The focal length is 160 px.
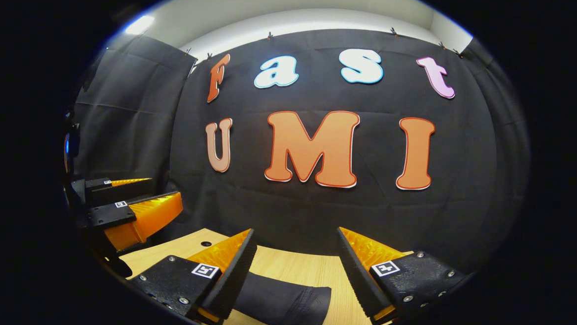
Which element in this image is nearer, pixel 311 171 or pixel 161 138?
pixel 311 171

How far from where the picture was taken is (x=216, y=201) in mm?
779

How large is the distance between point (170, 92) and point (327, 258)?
4.856 feet

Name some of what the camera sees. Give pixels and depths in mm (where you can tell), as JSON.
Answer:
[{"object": "pale wooden desk", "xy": [291, 269], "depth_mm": 501}, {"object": "dark jeans", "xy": [284, 302]}, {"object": "white ceiling", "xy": [296, 3]}]

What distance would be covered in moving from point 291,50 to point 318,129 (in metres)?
0.49

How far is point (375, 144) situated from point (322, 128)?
202 mm

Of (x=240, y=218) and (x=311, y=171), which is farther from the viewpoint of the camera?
(x=240, y=218)

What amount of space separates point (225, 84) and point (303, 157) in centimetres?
64.2

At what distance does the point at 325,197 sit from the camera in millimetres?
565

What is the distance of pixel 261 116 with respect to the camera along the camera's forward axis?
2.120 ft

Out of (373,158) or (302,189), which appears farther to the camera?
(302,189)

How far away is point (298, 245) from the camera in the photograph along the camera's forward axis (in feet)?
2.03

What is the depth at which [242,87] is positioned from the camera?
691 millimetres

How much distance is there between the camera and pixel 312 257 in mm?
592

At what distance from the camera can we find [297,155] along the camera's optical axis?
589 mm

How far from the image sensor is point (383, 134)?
483 mm

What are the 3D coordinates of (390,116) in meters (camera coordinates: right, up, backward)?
(0.368, 0.188, -0.471)

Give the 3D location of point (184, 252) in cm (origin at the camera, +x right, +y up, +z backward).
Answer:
(-47.1, -45.9, -49.3)
